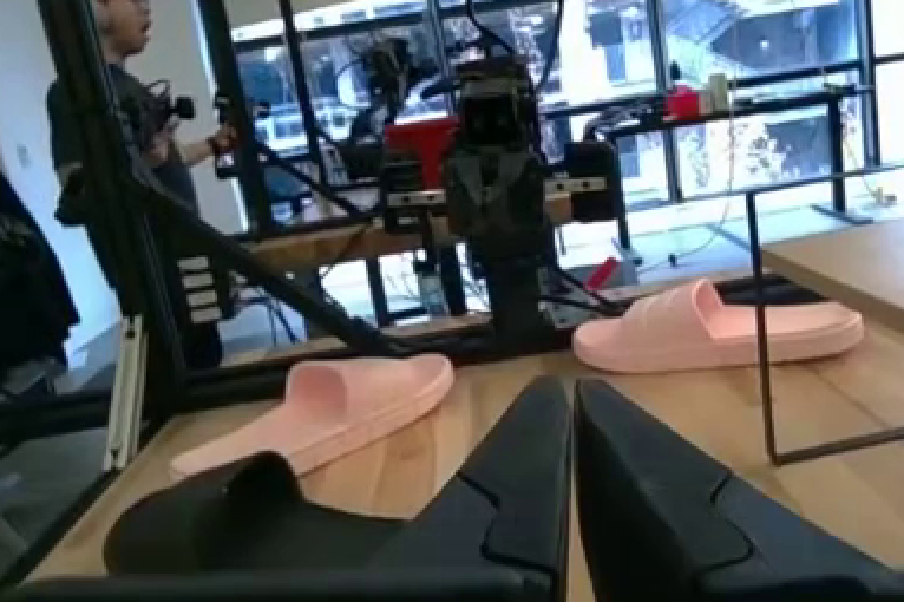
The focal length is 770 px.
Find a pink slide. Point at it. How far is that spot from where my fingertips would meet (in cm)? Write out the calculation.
Where the fingertips would meet: pixel (586, 411), depth ≈ 10.9 cm
Pink slide: pixel (357, 397), depth ≈ 65.2 cm
Ahead = object depth - fingertip depth = 65.2 - 10.9 = 54.3 cm
Right of the fingertips ≈ -14.1 cm
Down from the fingertips ≈ 8.1 cm
Distance = sqrt(ahead^2 + right^2 + down^2) = sqrt(54.3^2 + (-14.1)^2 + 8.1^2) = 56.7 cm
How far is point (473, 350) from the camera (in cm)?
77.2
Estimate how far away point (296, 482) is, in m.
0.501
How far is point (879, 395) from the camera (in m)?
0.570
